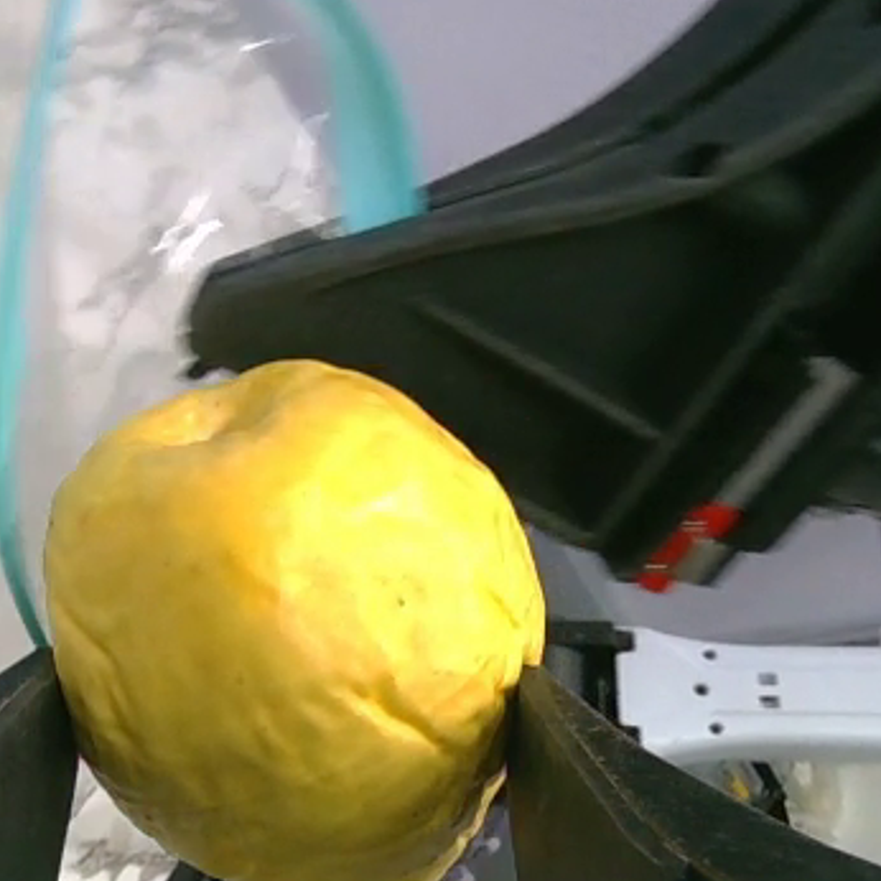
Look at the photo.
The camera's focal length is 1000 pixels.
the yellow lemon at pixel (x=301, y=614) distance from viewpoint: 12 centimetres.
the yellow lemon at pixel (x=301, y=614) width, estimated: 6 centimetres.
